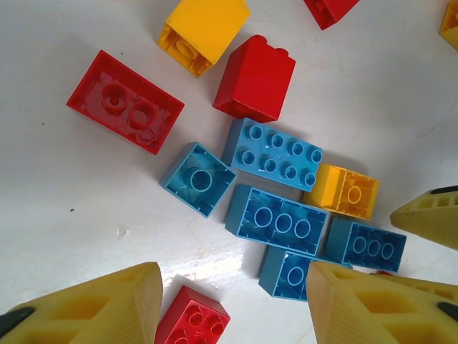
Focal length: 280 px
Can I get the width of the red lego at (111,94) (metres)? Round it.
0.03
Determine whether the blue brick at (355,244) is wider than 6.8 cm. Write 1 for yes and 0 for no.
0
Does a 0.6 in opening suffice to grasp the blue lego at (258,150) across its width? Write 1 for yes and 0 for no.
0
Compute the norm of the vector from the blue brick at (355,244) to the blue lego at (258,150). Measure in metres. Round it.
0.11
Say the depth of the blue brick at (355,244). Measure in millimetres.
218
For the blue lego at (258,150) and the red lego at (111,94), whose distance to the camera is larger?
blue lego
